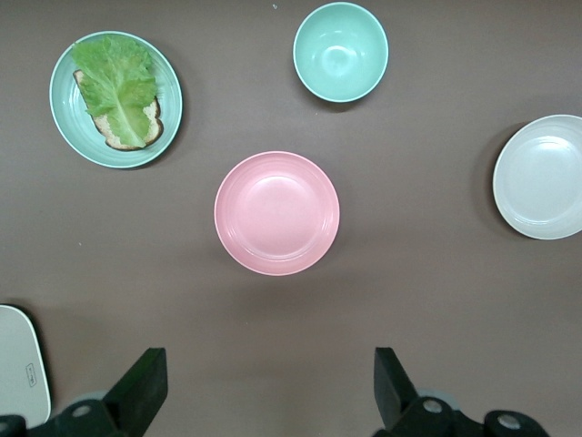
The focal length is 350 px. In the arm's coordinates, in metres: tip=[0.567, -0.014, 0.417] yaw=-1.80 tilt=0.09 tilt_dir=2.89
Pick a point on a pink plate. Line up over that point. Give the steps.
Pink plate: at (277, 205)
Where the gripper would land: (288, 214)
Error right in the image ≈ -0.016 m
Error up in the image ≈ 0.017 m
Image right, in the arm's axes = (cos(yaw), sin(yaw)) = (cos(-1.80), sin(-1.80)) = (-0.227, -0.974)
Image up, in the arm's axes = (-sin(yaw), cos(yaw)) = (0.974, -0.227)
Move = error right · image right + error up · image up = -0.016 · (-0.227, -0.974) + 0.017 · (0.974, -0.227) = (0.020, 0.012) m
Goal = tip + move = (0.567, -0.014) + (0.020, 0.012) = (0.587, -0.002) m
Distance to move = √(0.020² + 0.012²) = 0.023 m
Lined up already (within 0.02 m)? 0.023 ≥ 0.02, so no
